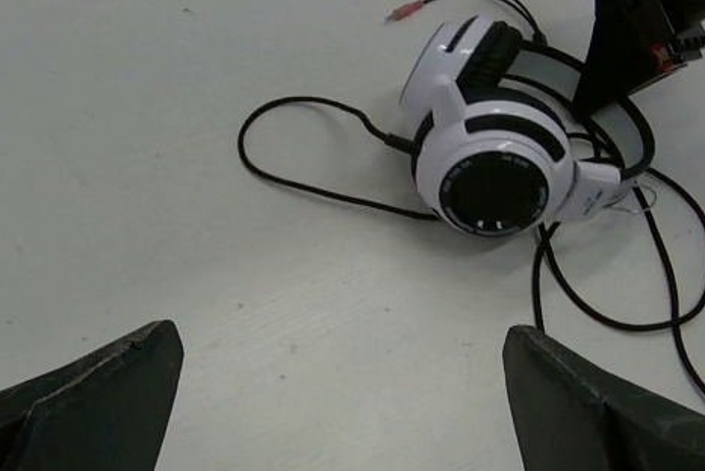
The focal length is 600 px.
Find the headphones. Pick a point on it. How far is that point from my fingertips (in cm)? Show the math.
Where the fingertips would meet: pixel (339, 337), depth ~ 14.9 cm
Headphones: pixel (498, 173), depth ~ 35.9 cm
Forward = object depth - fingertip depth = 35.9 - 14.9 = 21.0 cm
Right of the fingertips ~ 8.9 cm
Down from the fingertips ~ -7.5 cm
Distance = sqrt(forward**2 + right**2 + down**2) = sqrt(21.0**2 + 8.9**2 + (-7.5)**2) = 24.0 cm
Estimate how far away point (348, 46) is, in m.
0.52
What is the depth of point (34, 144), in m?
0.43
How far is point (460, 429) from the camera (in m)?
0.36
